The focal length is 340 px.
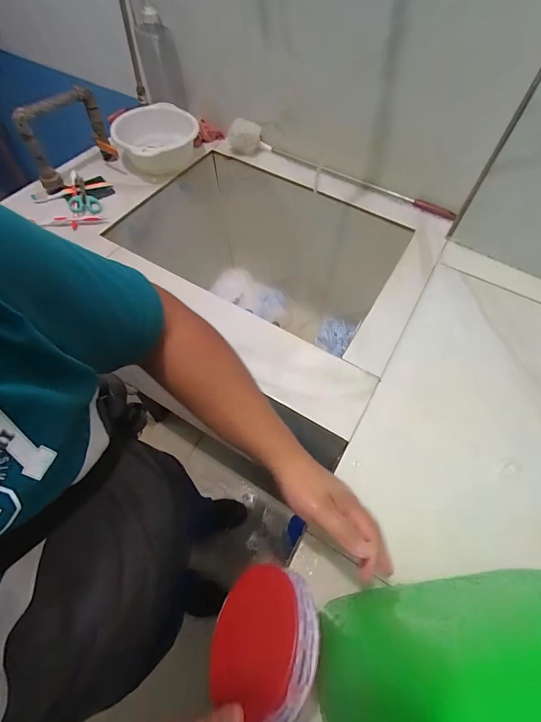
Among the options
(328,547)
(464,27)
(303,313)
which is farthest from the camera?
(303,313)

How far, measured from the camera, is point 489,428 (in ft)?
1.833

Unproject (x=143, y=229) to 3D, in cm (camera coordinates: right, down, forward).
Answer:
(-38.9, -40.5, 105.5)

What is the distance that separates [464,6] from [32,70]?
1432mm

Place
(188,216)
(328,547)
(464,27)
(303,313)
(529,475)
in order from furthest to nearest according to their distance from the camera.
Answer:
(303,313) > (188,216) > (464,27) > (529,475) > (328,547)

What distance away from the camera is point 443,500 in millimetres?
564

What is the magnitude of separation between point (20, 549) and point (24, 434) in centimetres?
9.2

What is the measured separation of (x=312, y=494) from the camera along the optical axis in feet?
1.196

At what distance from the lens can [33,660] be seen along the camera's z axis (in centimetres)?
25.5

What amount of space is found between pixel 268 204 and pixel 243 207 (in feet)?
0.246

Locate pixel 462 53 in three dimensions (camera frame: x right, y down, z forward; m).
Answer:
(0.393, -0.629, 0.678)

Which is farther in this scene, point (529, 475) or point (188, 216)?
point (188, 216)

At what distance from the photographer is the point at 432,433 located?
583 millimetres

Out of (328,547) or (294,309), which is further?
(294,309)

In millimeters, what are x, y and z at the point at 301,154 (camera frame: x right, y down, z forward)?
(89, -584, 954)

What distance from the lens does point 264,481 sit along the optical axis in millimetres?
1329

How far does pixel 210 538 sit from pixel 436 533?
36.44 inches

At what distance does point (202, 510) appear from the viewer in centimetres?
127.6

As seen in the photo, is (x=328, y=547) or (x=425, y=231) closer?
(x=328, y=547)

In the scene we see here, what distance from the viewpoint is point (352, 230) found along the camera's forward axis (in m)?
1.034

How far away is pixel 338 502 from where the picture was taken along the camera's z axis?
361 millimetres

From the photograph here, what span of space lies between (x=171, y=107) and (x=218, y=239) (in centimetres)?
35.9

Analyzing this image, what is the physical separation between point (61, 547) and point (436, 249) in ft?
2.623
